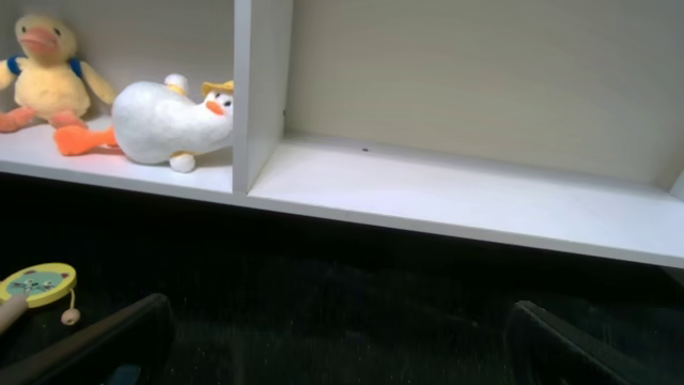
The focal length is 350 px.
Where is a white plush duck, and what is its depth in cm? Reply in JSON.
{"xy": [172, 123], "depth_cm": 31.1}
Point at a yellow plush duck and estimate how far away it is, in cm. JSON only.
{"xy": [43, 68], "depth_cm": 36.5}
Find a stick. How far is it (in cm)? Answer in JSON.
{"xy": [34, 289], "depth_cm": 28.4}
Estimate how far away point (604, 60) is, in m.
0.430
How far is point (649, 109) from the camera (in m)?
0.454
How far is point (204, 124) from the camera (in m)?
0.317
